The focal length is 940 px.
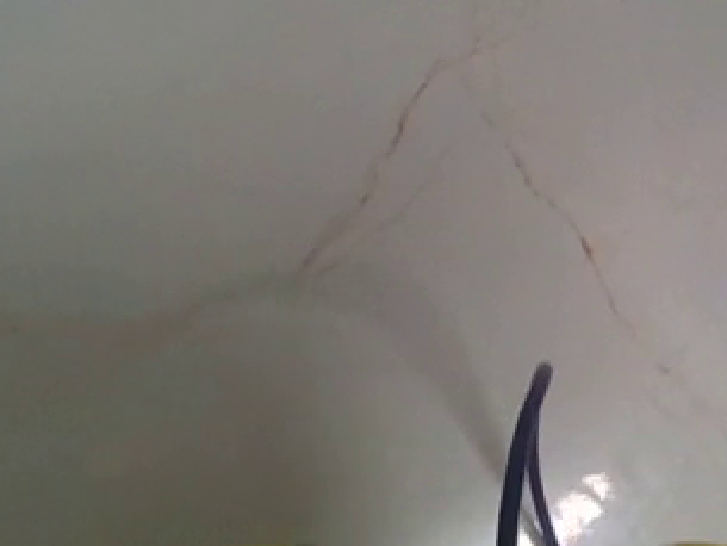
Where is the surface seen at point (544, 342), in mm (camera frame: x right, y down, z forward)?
(27, 10, 137)

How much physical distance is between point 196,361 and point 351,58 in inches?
1.80

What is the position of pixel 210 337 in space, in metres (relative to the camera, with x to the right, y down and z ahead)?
(-0.019, 0.008, 0.120)

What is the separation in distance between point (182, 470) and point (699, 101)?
0.10m

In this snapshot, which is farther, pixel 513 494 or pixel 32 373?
pixel 513 494

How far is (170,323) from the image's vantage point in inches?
4.67

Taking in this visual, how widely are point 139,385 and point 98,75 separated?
38mm

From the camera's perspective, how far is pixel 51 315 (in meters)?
0.11

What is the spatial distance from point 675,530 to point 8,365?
9.8cm

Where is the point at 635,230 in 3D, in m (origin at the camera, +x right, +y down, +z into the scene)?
(0.043, -0.007, 0.144)

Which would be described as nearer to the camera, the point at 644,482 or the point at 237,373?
the point at 237,373

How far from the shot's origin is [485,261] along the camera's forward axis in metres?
0.13

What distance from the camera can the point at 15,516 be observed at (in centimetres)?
11.1

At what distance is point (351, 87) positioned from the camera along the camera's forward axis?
12.9 cm

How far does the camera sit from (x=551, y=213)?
0.14m

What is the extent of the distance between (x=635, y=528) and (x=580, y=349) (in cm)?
2.9

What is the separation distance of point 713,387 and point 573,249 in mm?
34

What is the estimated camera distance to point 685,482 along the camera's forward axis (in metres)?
0.14

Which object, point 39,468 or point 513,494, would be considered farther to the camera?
point 513,494

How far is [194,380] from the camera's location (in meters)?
0.12

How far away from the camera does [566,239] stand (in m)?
0.14
